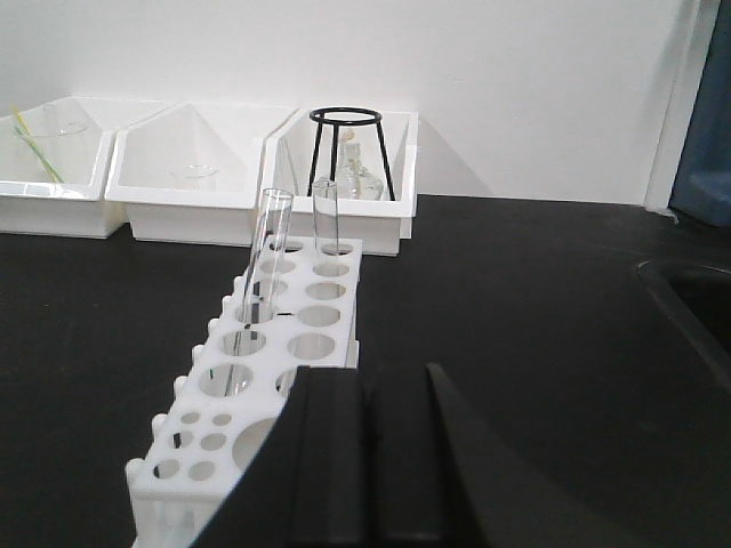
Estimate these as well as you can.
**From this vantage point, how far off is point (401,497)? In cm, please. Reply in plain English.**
Measured from the camera, point (401,497) is 7.7 cm away.

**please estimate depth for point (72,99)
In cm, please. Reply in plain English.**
Point (72,99) sits 75.6 cm from the camera.

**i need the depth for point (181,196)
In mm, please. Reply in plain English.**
In this image, the depth of point (181,196) is roughly 575 mm.

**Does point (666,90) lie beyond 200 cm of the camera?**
No.

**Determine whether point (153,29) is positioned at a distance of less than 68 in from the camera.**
Yes.

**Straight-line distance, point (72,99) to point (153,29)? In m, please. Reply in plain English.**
Straight-line distance, point (72,99) to point (153,29): 0.146 m.

